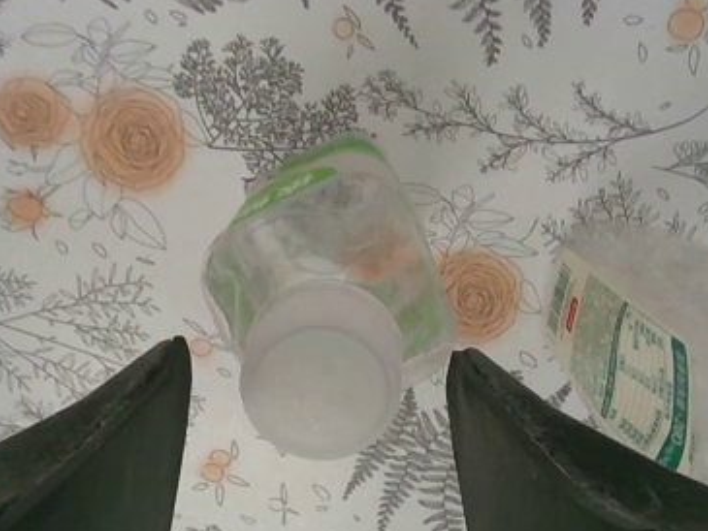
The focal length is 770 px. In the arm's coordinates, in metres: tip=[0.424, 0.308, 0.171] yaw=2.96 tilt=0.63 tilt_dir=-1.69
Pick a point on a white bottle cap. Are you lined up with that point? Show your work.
White bottle cap: pixel (324, 351)
Spot straight below the gripper: (316, 358)
Error right in the image ~ 0.002 m
Error up in the image ~ 0.003 m
Image right, in the arm's axes = (cos(yaw), sin(yaw)) = (cos(2.96), sin(2.96)) = (-0.984, 0.181)
Image up, in the arm's axes = (-sin(yaw), cos(yaw)) = (-0.181, -0.984)
Move = error right * image right + error up * image up = 0.002 * (-0.984, 0.181) + 0.003 * (-0.181, -0.984) = (-0.003, -0.003) m
Target = tip + move = (0.424, 0.308) + (-0.003, -0.003) = (0.421, 0.305) m
Length of the move = sqrt((-0.003)**2 + (-0.003)**2) = 0.004 m
Lined up (within 0.02 m)? 0.004 < 0.02, so yes
